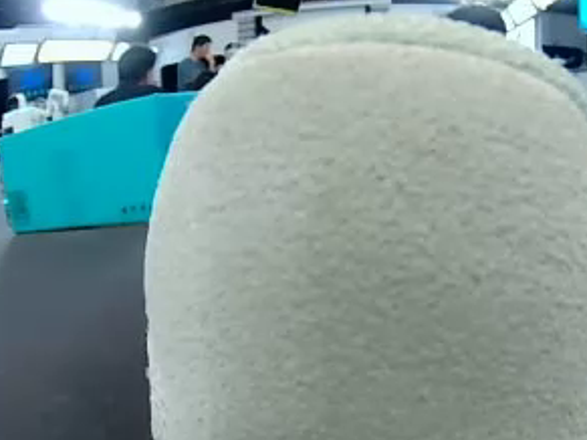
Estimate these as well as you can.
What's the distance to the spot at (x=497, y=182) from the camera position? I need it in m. 0.041m
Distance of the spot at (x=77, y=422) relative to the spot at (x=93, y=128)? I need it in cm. 37.1cm
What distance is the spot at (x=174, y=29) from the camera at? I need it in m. 5.829m
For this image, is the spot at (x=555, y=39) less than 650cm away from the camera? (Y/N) Y
